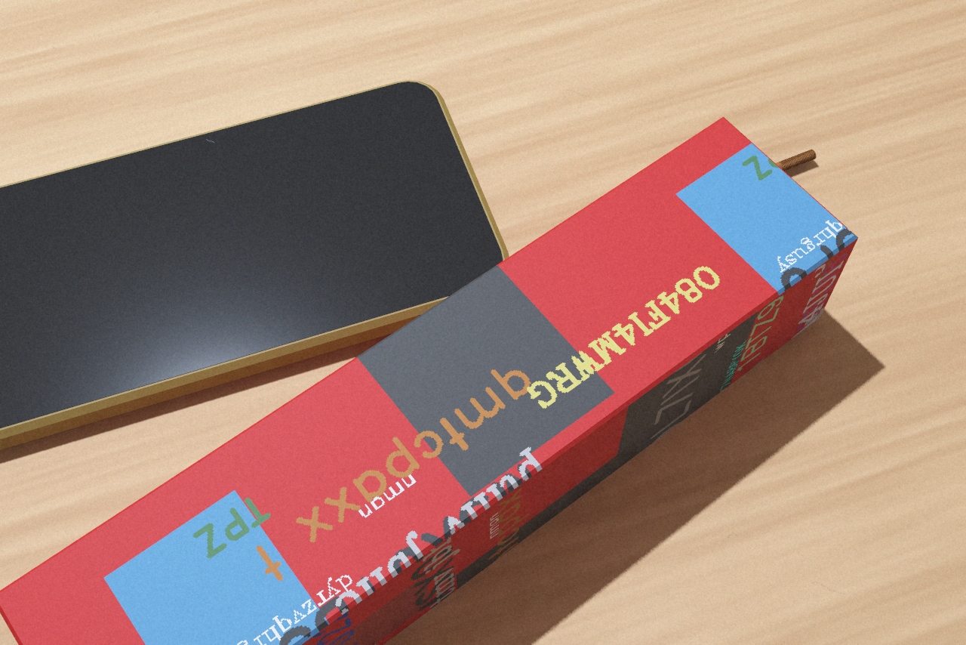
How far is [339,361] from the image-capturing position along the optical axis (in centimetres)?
30.0

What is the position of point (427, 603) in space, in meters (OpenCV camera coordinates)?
(-0.012, 0.062, 0.263)

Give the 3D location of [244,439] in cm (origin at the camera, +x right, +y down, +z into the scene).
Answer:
(-5.0, 2.4, 24.8)

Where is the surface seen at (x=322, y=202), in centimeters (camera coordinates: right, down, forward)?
(-4.2, -3.2, 31.5)

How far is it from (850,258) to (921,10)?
9.5cm

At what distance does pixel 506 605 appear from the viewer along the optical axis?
26.9cm

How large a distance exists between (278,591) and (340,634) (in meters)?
0.02

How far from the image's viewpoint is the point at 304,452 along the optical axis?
0.25 m

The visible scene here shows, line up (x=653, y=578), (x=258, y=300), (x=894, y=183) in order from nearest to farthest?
(x=653, y=578), (x=258, y=300), (x=894, y=183)

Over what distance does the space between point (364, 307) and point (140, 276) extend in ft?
0.19

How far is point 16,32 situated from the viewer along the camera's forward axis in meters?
0.36

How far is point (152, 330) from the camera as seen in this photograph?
29.6cm

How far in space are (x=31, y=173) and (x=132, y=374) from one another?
7.8cm

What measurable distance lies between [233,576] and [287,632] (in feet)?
0.05

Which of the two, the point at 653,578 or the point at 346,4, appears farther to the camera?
the point at 346,4

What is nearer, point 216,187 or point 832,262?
point 832,262

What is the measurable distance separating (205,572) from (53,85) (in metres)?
0.18

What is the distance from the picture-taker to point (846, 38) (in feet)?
1.16

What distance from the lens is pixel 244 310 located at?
29.8 centimetres

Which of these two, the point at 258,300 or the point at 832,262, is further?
the point at 258,300

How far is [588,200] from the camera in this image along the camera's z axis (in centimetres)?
32.5

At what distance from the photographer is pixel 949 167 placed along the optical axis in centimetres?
33.0

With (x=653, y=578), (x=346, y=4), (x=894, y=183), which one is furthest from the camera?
(x=346, y=4)
